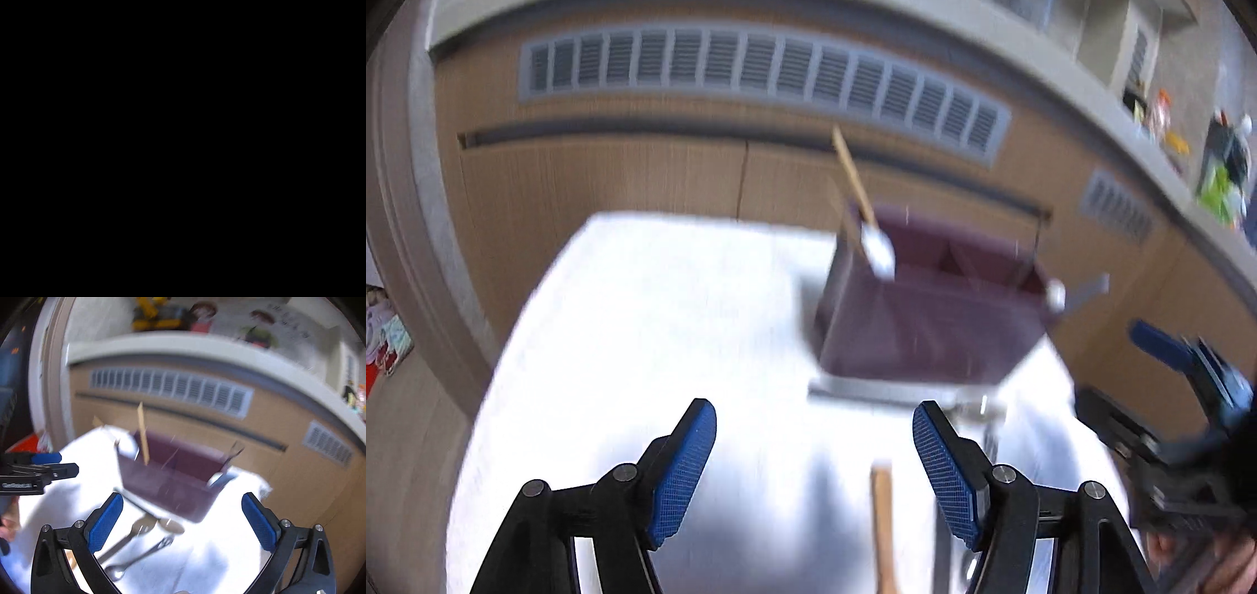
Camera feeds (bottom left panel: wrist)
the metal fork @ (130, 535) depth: 190 mm.
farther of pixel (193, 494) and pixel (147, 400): Pixel (147, 400).
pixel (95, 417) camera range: 503 mm.
